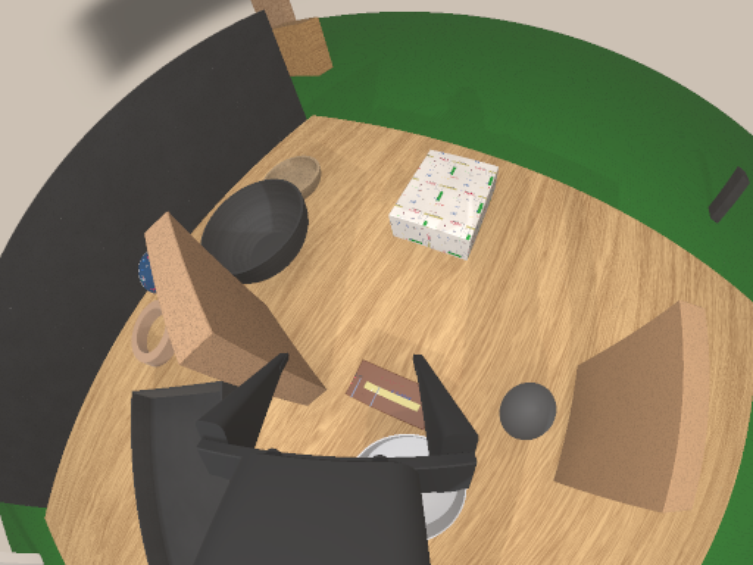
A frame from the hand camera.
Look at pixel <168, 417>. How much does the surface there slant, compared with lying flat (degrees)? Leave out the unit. 0
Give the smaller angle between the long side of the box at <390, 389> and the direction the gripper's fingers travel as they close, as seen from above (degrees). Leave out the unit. 26
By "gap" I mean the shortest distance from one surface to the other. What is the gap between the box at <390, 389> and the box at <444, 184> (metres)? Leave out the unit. 0.164
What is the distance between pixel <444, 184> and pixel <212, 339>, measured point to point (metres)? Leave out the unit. 0.326
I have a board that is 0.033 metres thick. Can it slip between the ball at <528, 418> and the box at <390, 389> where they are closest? Yes.
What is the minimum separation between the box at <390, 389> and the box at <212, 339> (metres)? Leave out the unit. 0.030
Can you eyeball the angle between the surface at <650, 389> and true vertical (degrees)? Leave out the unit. 0
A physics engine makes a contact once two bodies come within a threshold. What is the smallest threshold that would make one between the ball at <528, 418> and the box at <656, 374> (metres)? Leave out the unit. 0.031
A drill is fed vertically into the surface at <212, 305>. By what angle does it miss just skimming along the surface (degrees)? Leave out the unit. 0
